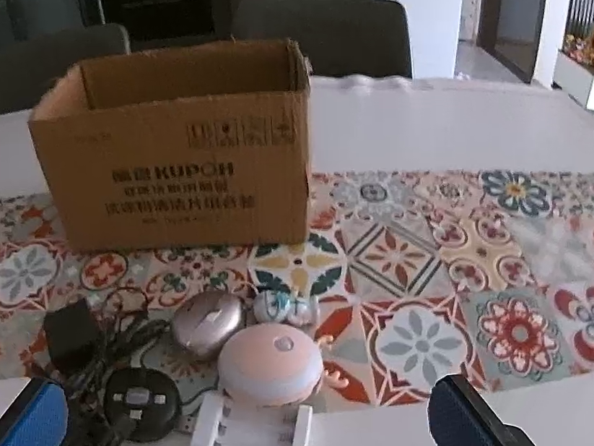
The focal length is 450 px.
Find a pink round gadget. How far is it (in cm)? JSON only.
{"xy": [268, 366], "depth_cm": 28.2}
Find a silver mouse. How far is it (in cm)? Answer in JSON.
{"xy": [208, 317], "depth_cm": 32.1}
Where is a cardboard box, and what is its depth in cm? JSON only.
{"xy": [164, 147], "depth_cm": 33.4}
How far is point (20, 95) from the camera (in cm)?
77.7
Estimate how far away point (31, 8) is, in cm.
141.1
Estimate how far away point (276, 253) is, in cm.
40.8
